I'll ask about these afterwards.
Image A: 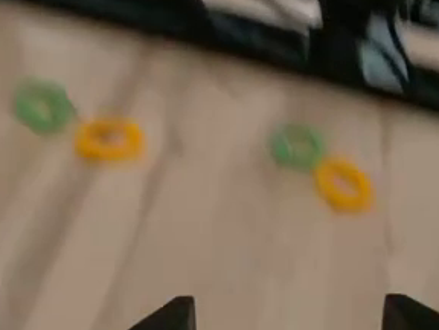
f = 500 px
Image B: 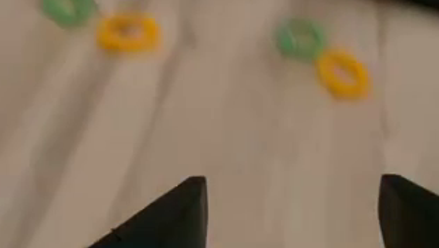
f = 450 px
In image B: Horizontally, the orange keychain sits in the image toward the left.
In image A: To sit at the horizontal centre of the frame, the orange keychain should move right.
